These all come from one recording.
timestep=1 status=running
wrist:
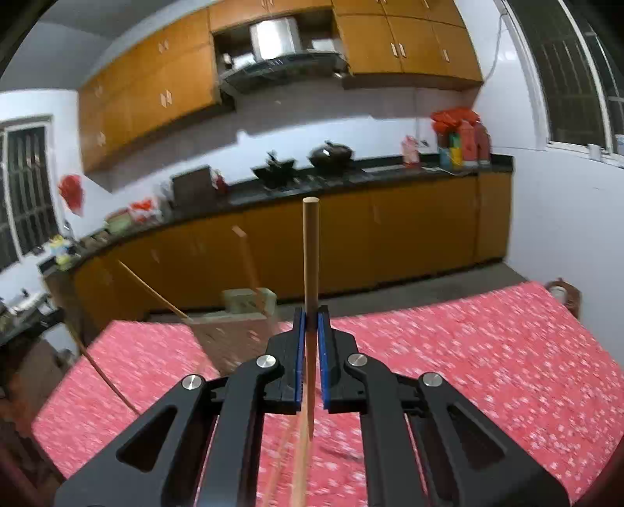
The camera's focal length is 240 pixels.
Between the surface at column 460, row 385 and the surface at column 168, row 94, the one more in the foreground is the surface at column 460, row 385.
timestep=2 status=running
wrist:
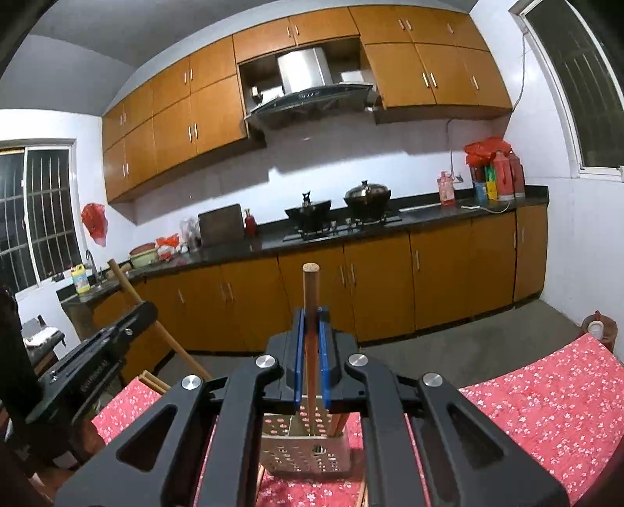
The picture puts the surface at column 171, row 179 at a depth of 1.87 m.
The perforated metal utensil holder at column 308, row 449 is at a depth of 0.20 m.
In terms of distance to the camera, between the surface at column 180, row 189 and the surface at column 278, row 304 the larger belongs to the surface at column 180, row 189.
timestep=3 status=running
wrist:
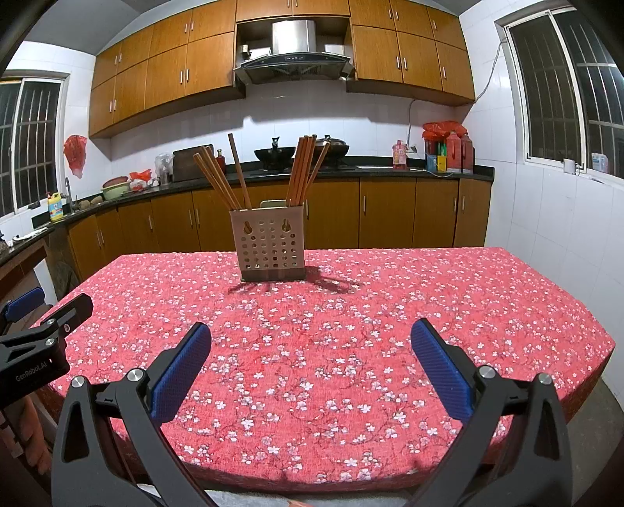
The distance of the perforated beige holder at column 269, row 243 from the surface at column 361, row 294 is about 0.19 m.
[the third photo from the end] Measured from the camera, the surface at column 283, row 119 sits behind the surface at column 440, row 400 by 1.64 m.
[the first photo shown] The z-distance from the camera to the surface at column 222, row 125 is 1.71 m.
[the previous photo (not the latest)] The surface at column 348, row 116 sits 1.65 m from the camera.
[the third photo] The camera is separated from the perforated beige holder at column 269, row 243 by 0.43 m.
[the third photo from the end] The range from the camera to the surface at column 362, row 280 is 1.57 m.
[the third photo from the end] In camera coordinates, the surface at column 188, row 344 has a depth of 0.46 m.
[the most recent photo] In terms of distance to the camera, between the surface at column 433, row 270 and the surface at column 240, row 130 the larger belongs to the surface at column 240, row 130.
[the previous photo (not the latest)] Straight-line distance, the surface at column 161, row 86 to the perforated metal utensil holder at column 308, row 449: 2.36 m.
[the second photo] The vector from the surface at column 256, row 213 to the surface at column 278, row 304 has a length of 0.83 m.
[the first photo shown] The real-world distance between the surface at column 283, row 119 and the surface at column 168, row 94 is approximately 0.95 m.
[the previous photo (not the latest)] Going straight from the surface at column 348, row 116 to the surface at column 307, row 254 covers 1.15 m.
